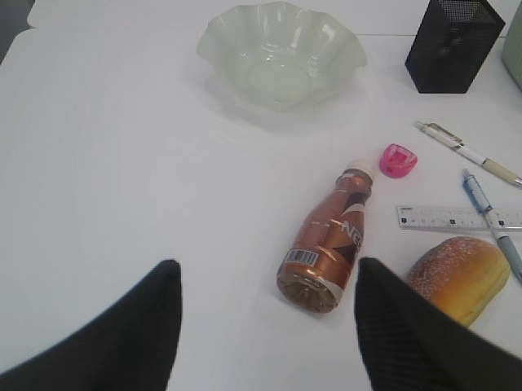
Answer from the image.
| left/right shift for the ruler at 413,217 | Right by 159 mm. |
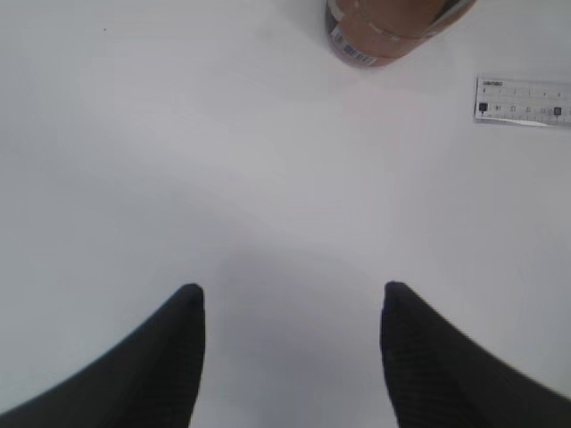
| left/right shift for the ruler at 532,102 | Right by 156 mm. |
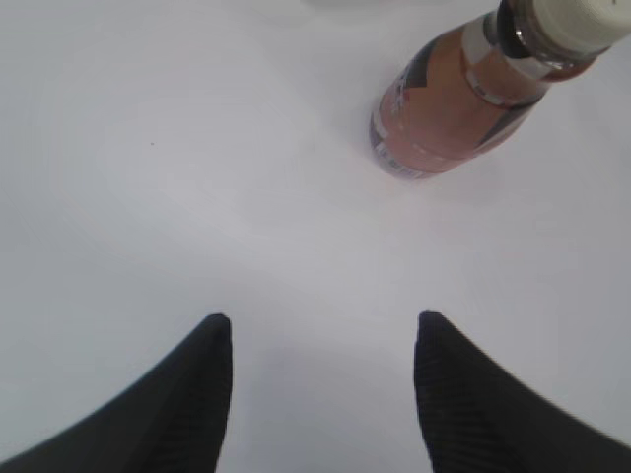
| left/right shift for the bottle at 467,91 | Right by 55 mm. |
